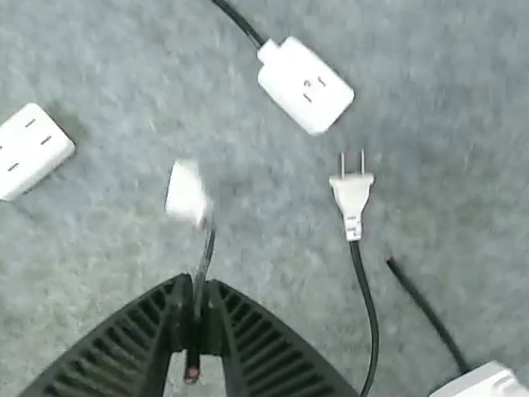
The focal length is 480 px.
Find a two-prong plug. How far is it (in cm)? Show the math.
Position in the image: (350, 188)
Endpoints: (336, 201), (369, 190)
Size in the image = √((369 - 336)² + (201 - 190)²) = 35 px
True size ≈ 2.0 cm
Distance from the camera = focal length × true size / size in the image = 480 × 2.0 / 35 = 27.4 cm
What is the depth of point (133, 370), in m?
0.094
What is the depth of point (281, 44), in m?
0.285
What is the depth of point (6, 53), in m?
0.270
